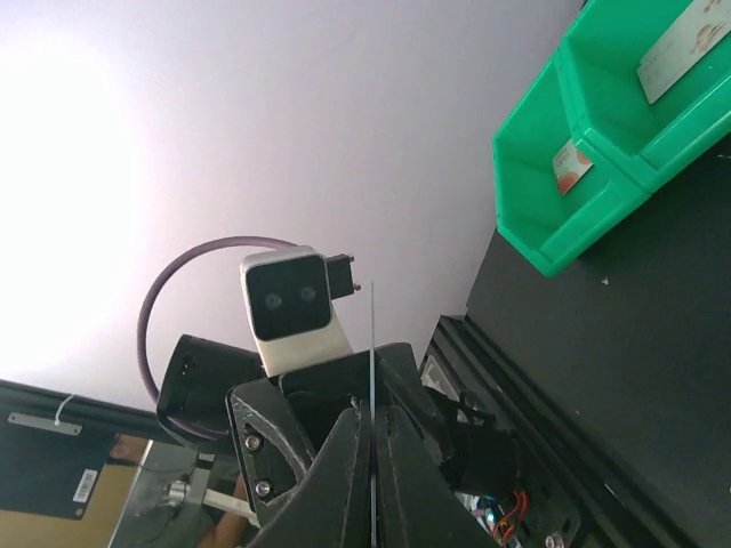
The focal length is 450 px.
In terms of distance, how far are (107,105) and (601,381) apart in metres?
0.651

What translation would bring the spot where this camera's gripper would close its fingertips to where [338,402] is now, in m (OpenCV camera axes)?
(-0.014, 0.031, 0.130)

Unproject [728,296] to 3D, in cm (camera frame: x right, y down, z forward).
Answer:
(23.1, 1.3, 27.8)

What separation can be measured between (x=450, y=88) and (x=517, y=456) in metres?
0.480

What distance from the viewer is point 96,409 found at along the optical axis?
2.205 feet

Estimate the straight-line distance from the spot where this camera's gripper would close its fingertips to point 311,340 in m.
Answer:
0.148

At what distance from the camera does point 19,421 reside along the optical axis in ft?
2.562

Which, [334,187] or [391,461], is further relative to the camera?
[334,187]

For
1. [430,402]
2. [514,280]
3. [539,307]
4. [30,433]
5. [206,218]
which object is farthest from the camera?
[30,433]

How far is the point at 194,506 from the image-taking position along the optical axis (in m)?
0.860

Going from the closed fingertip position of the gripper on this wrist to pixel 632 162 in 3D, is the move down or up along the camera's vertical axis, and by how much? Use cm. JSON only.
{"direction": "up", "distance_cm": 11.5}

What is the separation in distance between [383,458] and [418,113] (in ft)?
2.029

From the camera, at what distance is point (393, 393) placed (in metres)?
0.197

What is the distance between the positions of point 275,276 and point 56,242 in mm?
554

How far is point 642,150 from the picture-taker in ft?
1.043

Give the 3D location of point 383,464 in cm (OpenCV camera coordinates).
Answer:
(0.3, 2.9, 6.9)

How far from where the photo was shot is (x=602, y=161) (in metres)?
0.334

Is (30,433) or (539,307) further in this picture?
(30,433)

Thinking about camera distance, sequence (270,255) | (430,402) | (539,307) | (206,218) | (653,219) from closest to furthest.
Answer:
(430,402) < (270,255) < (653,219) < (539,307) < (206,218)

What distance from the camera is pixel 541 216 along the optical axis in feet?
1.477

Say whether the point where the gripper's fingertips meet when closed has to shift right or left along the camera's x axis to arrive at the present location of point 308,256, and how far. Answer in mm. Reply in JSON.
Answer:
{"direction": "left", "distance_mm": 29}

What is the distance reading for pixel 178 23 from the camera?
1.861 feet

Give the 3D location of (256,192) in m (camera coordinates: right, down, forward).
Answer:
(-0.148, -0.118, 0.634)

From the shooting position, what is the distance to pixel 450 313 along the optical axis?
71.6 centimetres

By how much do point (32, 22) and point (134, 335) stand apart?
42.7 cm

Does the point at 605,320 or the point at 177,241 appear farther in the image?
the point at 177,241

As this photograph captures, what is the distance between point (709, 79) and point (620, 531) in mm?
335
